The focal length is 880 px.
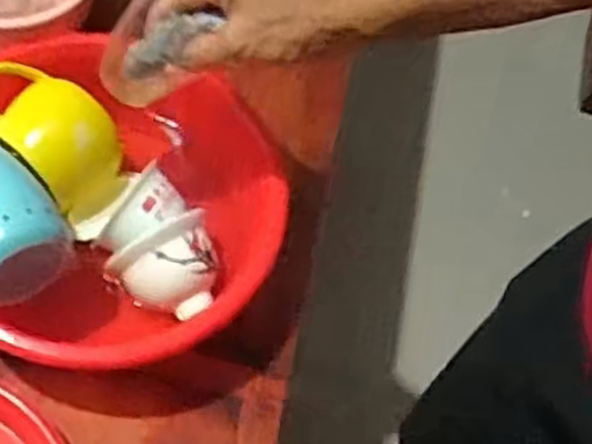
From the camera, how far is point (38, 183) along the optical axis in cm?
60.2

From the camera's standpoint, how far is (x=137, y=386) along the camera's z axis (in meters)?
0.663

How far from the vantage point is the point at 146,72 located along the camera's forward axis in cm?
59.8

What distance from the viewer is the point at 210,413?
0.655 m

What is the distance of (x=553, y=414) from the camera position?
26.31 inches

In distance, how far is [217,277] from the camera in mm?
644
